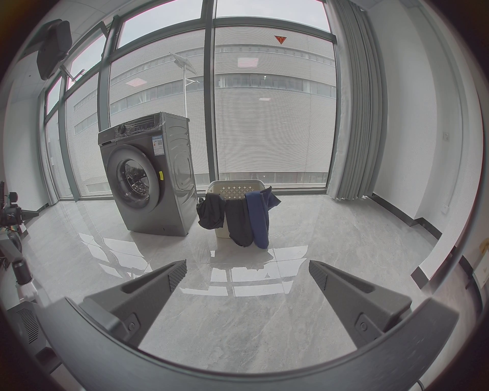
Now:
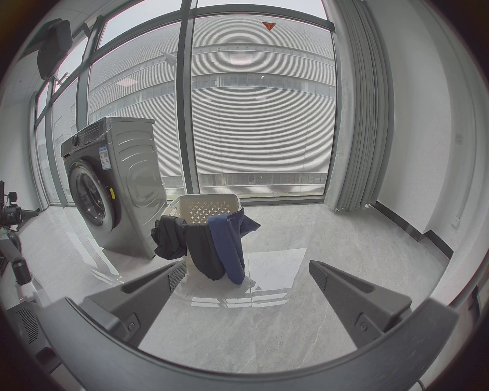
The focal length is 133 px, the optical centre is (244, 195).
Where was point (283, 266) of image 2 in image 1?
[297, 237]
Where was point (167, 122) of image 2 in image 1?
[193, 121]
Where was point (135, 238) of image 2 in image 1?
[175, 216]
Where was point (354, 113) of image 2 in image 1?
[351, 117]
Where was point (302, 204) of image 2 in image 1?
[308, 194]
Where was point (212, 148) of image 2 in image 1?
[232, 145]
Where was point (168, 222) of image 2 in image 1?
[213, 197]
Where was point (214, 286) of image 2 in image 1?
[242, 253]
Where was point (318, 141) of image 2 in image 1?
[320, 140]
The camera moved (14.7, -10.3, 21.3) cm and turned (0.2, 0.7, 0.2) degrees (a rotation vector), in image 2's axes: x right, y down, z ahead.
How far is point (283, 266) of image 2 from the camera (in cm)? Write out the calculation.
Same point in image 1: (297, 237)
Lens distortion: too large to triangulate
Depth ≈ 68.9 cm
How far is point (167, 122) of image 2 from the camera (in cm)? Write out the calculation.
Same point in image 1: (193, 121)
Lens distortion: too large to triangulate
Depth ≈ 101.1 cm
